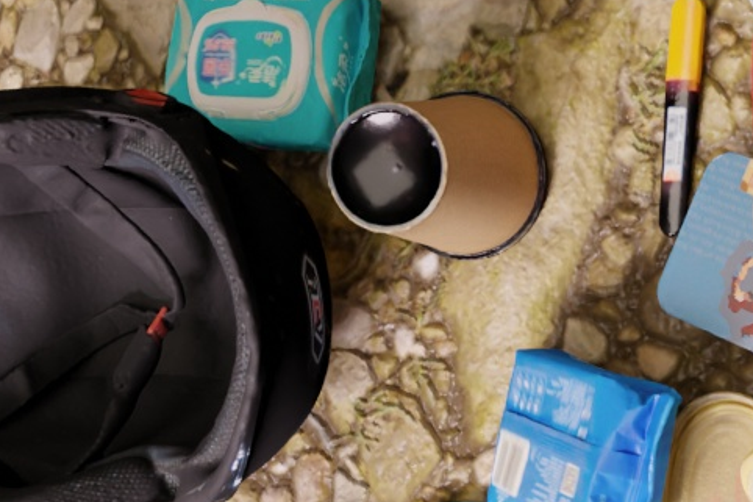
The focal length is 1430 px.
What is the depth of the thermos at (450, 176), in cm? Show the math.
Edges: (326, 174), (549, 174)
Actual span parallel to the image plane ≈ 11.6 cm
Apparent span = 549 - 326 = 223 px
Depth = focal length × actual span / apparent span = 1430 × 11.6 / 223 = 74.4 cm
